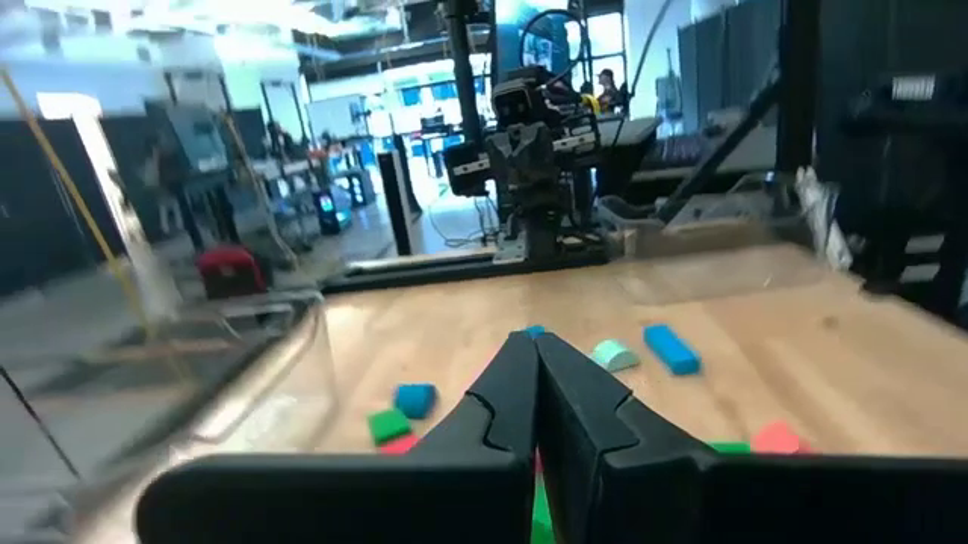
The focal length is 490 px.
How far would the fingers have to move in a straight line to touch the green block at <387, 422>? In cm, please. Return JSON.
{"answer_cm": 31.7}
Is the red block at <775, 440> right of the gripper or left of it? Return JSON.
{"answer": "right"}
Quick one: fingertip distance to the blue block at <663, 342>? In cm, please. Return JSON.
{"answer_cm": 39.2}
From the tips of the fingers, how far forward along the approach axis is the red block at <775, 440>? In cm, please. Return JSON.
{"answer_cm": 15.7}
